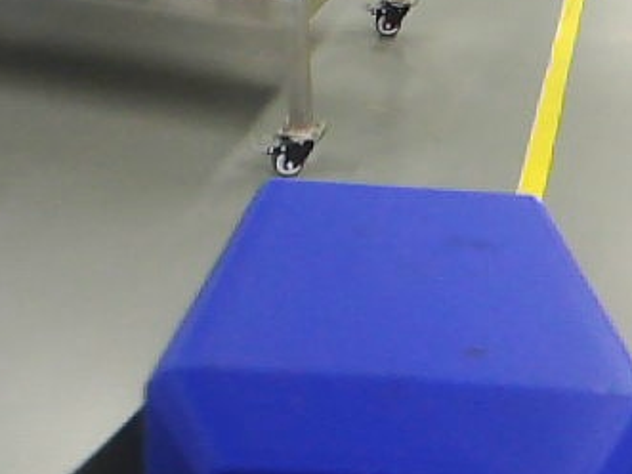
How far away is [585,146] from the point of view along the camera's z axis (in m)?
2.068

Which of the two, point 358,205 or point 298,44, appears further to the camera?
point 298,44

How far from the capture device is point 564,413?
8.1 cm

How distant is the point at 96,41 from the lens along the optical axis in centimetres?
251.2

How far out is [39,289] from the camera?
1729mm

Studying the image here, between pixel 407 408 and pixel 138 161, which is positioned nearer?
pixel 407 408

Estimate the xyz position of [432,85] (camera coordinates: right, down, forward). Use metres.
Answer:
(0.287, -0.374, 2.309)

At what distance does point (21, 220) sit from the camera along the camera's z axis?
1.897 m

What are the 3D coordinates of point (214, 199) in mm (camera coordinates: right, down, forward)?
(-203, -76, 1944)

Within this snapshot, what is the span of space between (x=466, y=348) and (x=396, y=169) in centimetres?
192.6

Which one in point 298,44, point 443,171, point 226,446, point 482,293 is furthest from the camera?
point 443,171

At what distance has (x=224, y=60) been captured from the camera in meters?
2.429

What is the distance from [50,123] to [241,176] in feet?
1.617

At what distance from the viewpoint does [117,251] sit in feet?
5.953

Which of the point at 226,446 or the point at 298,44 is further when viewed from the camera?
the point at 298,44

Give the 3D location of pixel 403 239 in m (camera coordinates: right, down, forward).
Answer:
(0.011, 0.000, 0.120)

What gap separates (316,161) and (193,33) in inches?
28.30

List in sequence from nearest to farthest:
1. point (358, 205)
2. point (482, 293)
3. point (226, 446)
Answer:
1. point (226, 446)
2. point (482, 293)
3. point (358, 205)

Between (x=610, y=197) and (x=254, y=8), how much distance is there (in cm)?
80.6

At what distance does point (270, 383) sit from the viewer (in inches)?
3.34

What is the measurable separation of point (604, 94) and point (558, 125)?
8.14 inches

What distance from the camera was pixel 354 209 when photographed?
134 millimetres

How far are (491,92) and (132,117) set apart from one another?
848 mm
